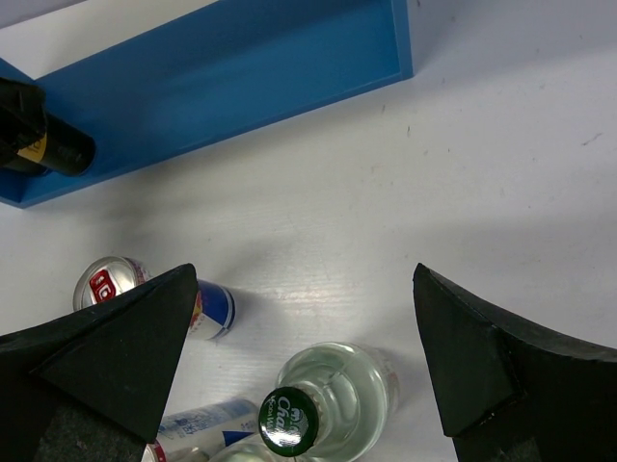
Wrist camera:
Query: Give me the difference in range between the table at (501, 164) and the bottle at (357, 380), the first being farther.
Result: 13.2 cm
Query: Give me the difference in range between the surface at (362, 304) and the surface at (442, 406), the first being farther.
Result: 21.3 cm
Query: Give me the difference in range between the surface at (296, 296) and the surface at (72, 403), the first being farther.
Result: 26.9 cm
